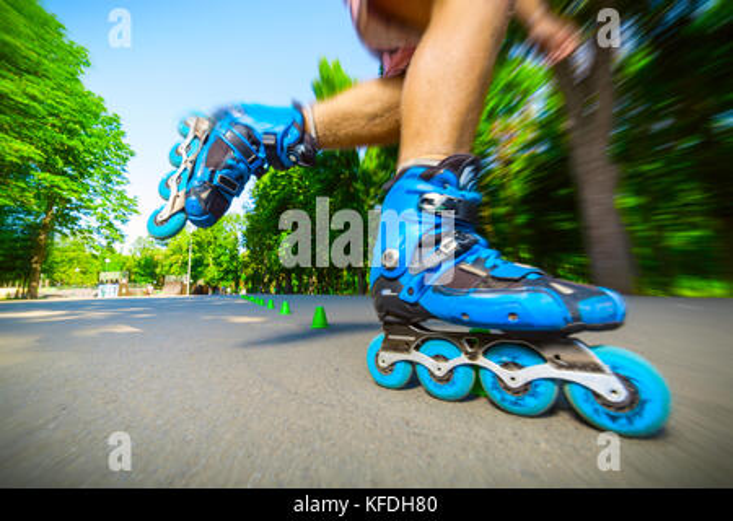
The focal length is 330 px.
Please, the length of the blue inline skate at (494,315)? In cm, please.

approx. 33.2 cm

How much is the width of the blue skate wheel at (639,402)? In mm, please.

approx. 82 mm

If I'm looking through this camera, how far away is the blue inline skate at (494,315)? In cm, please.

approx. 31.0 cm

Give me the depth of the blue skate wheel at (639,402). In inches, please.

approx. 10.0 in

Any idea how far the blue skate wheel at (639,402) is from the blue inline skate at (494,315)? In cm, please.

approx. 12.1 cm

